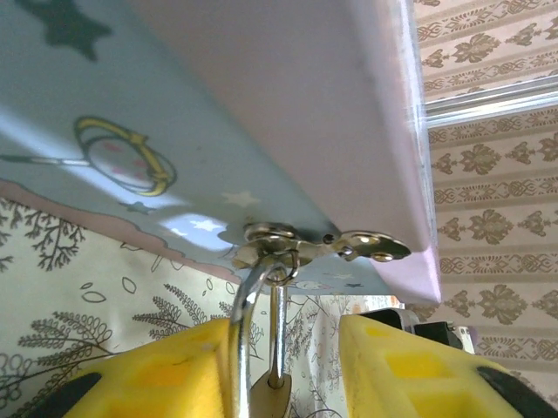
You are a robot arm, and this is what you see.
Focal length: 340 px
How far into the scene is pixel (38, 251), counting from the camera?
0.071 m.

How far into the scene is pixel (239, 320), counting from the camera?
0.078 m.

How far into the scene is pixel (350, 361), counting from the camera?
0.079 m.

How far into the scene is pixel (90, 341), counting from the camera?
0.079 m.

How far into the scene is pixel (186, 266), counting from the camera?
0.111 m.

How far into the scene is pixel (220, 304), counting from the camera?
0.126 m.

